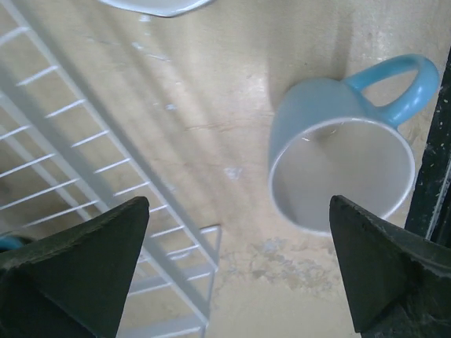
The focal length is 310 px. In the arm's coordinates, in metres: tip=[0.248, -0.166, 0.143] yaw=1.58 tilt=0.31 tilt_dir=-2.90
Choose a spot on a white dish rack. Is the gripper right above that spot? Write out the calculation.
White dish rack: pixel (58, 156)
Going straight down, the gripper lands at: (255, 103)
Gap right in the picture ≈ -0.190 m
Gap up in the picture ≈ -0.058 m
Picture right, in the arm's axes = (cos(yaw), sin(yaw)) = (cos(1.58), sin(1.58)) = (-0.009, 1.000)
Picture up, in the arm's axes = (-sin(yaw), cos(yaw)) = (-1.000, -0.009)
Move = gap right × picture right + gap up × picture up = -0.190 × (-0.009, 1.000) + (-0.058) × (-1.000, -0.009) = (0.060, -0.189) m
New position = tip + move = (0.248, -0.166) + (0.060, -0.189) = (0.308, -0.355) m
Distance to move = √(0.060² + (-0.189)²) = 0.198 m
Lined up (within 0.02 m)? 0.198 ≥ 0.02, so no
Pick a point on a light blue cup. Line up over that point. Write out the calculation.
Light blue cup: pixel (335, 145)
Going straight down, the gripper lands at: (255, 103)
Gap right in the picture ≈ 0.067 m
Gap up in the picture ≈ -0.024 m
Picture right, in the arm's axes = (cos(yaw), sin(yaw)) = (cos(1.58), sin(1.58)) = (-0.009, 1.000)
Picture up, in the arm's axes = (-sin(yaw), cos(yaw)) = (-1.000, -0.009)
Move = gap right × picture right + gap up × picture up = 0.067 × (-0.009, 1.000) + (-0.024) × (-1.000, -0.009) = (0.023, 0.067) m
New position = tip + move = (0.248, -0.166) + (0.023, 0.067) = (0.271, -0.099) m
Distance to move = √(0.023² + 0.067²) = 0.071 m
Already lined up (within 0.02 m)? 0.071 ≥ 0.02, so no
